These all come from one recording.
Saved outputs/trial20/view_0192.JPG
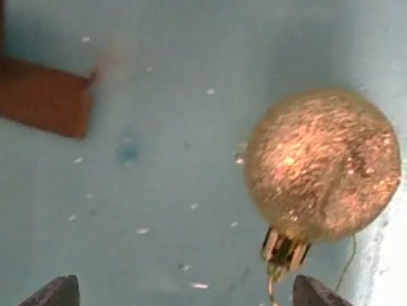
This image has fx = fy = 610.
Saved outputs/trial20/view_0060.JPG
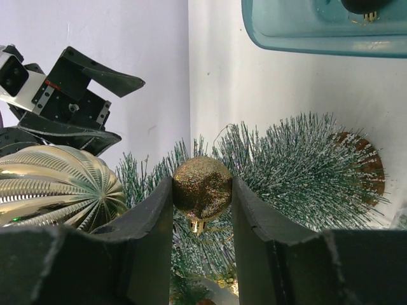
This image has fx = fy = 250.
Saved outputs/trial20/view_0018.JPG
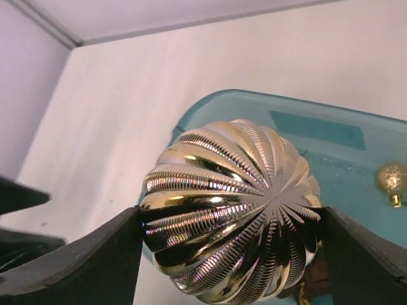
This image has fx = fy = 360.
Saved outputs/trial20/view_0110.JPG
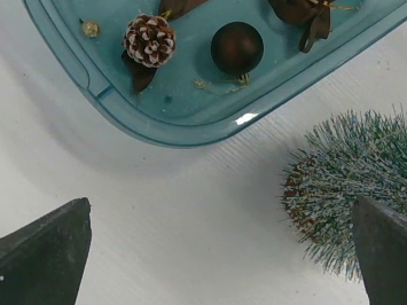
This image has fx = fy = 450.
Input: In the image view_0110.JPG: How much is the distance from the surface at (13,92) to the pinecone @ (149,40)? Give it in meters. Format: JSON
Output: {"answer_m": 0.123}
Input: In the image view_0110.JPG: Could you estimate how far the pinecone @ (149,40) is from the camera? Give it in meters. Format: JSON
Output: {"answer_m": 0.380}
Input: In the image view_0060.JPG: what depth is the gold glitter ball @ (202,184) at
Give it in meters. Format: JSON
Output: {"answer_m": 0.134}
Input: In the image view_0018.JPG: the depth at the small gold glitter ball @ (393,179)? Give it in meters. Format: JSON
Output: {"answer_m": 0.374}
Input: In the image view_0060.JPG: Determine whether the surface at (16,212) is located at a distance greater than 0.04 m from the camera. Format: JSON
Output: {"answer": true}
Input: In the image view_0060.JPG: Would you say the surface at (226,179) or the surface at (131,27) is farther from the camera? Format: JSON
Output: {"answer": "surface at (131,27)"}
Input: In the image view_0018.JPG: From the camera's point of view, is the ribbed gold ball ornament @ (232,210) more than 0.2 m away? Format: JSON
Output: {"answer": false}
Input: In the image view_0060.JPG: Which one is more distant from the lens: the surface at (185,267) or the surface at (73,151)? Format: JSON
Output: {"answer": "surface at (185,267)"}
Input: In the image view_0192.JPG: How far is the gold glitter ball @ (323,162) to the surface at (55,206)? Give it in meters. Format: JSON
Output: {"answer_m": 0.085}
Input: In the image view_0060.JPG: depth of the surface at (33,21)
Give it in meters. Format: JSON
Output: {"answer_m": 0.630}
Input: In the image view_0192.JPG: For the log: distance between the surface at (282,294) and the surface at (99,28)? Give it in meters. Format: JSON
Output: {"answer_m": 0.093}
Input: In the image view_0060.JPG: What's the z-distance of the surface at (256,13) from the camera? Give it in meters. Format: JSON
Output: {"answer_m": 0.303}
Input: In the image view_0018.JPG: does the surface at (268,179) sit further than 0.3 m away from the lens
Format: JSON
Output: {"answer": false}
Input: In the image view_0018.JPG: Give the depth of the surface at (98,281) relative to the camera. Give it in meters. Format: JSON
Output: {"answer_m": 0.099}
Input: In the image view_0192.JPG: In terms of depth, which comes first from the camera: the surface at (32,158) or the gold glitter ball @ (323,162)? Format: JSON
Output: {"answer": "gold glitter ball @ (323,162)"}
